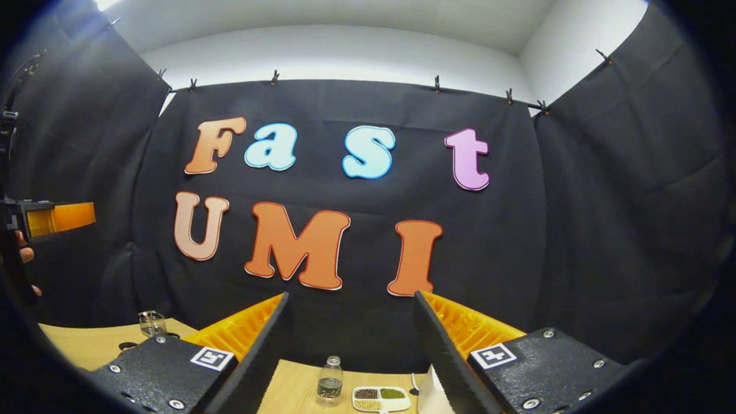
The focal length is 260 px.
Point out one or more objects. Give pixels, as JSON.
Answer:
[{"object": "clear bottle", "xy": [330, 383]}, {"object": "white divided dish", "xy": [382, 398]}]

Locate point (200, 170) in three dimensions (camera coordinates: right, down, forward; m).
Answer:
(-0.558, -0.141, 0.725)

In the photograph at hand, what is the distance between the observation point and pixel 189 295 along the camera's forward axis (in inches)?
25.15

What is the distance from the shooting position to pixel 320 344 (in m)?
0.590

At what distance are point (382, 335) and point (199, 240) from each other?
63.7cm

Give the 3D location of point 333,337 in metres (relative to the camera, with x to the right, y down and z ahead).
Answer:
(-0.083, 0.394, 0.596)

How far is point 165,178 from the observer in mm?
706

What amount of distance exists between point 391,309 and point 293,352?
30.8 cm

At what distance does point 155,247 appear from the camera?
2.123ft

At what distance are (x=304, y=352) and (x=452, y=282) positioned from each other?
45.7 cm

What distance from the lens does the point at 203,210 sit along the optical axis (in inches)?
27.51

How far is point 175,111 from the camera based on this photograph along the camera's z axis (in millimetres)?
775

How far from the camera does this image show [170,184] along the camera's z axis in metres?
0.707

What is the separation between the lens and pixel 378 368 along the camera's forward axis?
0.581m

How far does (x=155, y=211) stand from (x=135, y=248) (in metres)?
0.185
